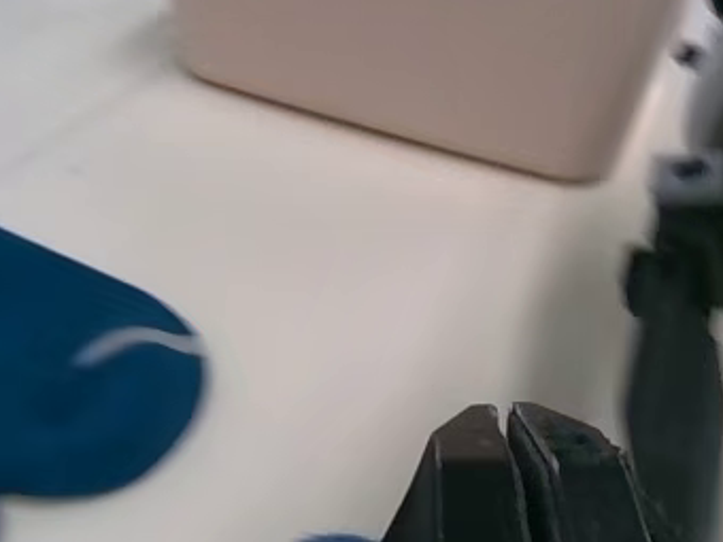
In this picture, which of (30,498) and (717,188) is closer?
(717,188)

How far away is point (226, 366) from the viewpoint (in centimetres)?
25.9

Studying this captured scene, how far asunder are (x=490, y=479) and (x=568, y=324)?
220mm

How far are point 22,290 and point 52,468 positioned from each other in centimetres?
7.7

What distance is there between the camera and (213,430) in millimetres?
238

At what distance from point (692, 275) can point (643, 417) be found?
3.2 centimetres

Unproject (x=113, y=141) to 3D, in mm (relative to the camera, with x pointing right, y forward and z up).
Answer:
(-102, 365, 53)

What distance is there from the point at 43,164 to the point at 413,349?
0.173 meters

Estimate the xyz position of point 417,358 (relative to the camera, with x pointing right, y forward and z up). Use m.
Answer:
(0.018, 0.267, -0.028)

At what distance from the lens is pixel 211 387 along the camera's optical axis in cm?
25.2

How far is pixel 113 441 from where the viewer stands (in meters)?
0.222

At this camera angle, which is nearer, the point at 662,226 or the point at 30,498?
the point at 662,226

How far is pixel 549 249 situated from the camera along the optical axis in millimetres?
321

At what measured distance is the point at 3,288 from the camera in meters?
0.275

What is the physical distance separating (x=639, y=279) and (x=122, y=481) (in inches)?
5.58

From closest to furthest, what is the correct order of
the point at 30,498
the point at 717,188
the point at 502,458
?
1. the point at 502,458
2. the point at 717,188
3. the point at 30,498

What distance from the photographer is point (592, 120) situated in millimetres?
346

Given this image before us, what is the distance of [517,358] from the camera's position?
10.58 inches

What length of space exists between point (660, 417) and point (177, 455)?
5.59 inches

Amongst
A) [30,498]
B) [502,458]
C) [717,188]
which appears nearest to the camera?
[502,458]

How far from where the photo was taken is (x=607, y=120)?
0.347 m

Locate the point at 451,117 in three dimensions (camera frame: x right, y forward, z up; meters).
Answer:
(0.038, 0.363, 0.064)
